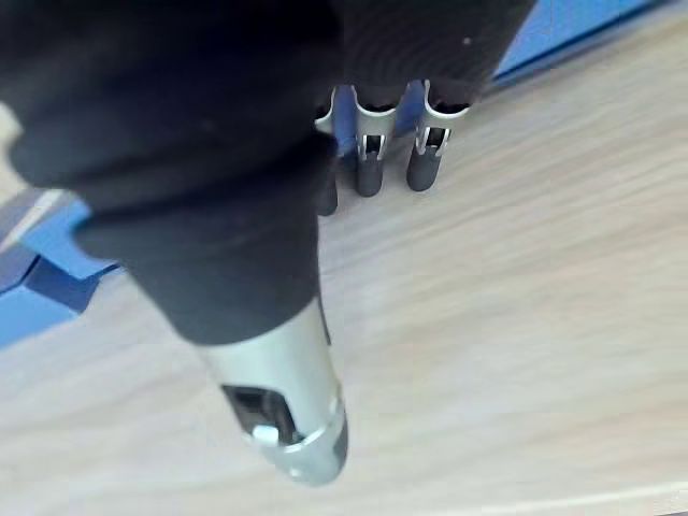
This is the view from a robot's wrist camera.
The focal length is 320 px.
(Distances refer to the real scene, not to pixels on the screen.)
The estimated distance from pixel (562, 47) to pixel (299, 331) is 17.1 cm.
The picture puts pixel (316, 474) at a depth of 7.6 cm.
A straight line from pixel (302, 177) to pixel (316, 474) would be 6.7 cm long.
Pixel (383, 149) and pixel (444, 15) are 10.0 cm apart.
In this image, the depth of pixel (444, 15) is roughly 6.3 cm.
The distance between the lens and pixel (562, 47) is 14.0 cm.
The estimated depth of pixel (383, 149) from the camera is 16.2 cm.
The distance between the lens and pixel (310, 125) is 5.6 cm.
